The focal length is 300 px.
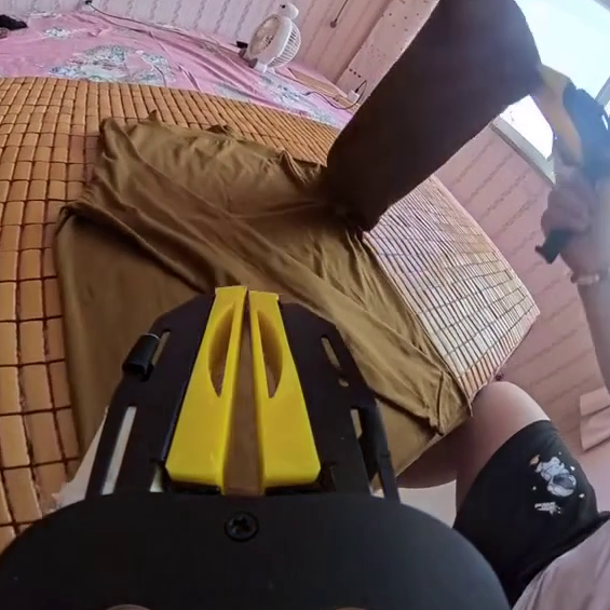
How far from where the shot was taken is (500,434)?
1.237 feet

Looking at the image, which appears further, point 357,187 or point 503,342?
point 503,342

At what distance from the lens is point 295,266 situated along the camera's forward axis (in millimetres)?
358

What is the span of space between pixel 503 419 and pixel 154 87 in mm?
875

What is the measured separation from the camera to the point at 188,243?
28.8cm

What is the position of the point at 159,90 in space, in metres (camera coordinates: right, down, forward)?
(-0.287, -0.449, 0.484)

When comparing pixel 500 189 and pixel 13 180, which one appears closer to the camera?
pixel 13 180

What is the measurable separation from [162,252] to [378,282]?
0.960 ft

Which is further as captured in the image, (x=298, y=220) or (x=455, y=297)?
(x=455, y=297)

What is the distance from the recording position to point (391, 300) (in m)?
0.424

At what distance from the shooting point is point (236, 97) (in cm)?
63.3

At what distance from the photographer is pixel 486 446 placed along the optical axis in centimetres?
38.1

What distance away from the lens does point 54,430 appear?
148 mm

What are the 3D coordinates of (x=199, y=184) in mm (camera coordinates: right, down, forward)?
(-137, -161, 366)

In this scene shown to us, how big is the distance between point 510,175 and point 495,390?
1.310m

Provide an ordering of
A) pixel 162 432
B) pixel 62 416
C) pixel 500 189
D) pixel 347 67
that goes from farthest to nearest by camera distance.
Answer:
pixel 347 67 → pixel 500 189 → pixel 62 416 → pixel 162 432

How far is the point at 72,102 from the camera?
33.5 centimetres

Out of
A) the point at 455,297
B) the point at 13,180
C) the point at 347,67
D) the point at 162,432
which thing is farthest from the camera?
the point at 347,67

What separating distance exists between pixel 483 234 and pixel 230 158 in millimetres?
933

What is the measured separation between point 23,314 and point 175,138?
35.0 centimetres

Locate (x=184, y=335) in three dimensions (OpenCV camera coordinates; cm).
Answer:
(-3.8, 1.0, 9.1)

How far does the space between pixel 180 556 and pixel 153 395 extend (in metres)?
0.043

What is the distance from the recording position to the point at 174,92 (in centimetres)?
50.4
